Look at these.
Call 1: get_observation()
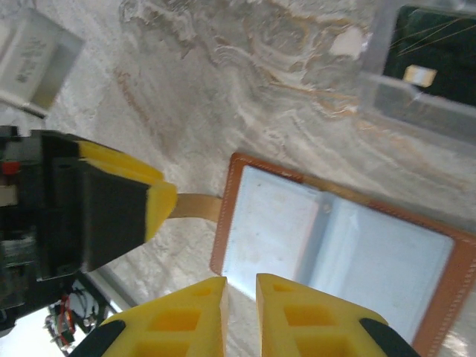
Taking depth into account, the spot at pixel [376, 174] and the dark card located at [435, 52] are 71 millimeters apart.
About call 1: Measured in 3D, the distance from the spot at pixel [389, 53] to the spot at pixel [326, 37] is 56 millimeters.
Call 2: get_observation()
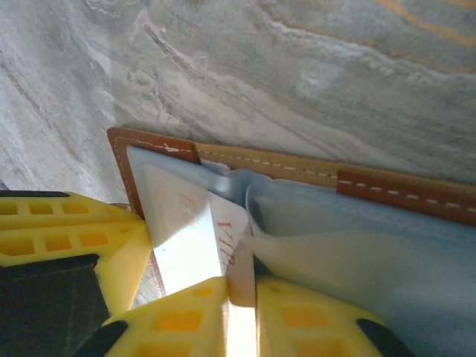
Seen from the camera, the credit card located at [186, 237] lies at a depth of 107 millimeters.
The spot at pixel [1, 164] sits 413 millimeters from the camera.
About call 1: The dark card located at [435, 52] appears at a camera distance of 118 millimeters.
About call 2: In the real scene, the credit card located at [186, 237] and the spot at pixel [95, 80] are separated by 77 millimeters, point to point.
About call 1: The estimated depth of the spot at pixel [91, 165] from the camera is 149 millimeters.
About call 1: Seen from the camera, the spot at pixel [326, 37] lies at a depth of 175 millimeters.
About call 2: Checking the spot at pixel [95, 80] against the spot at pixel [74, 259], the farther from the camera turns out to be the spot at pixel [95, 80].
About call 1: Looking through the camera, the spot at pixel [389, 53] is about 130 millimeters away.
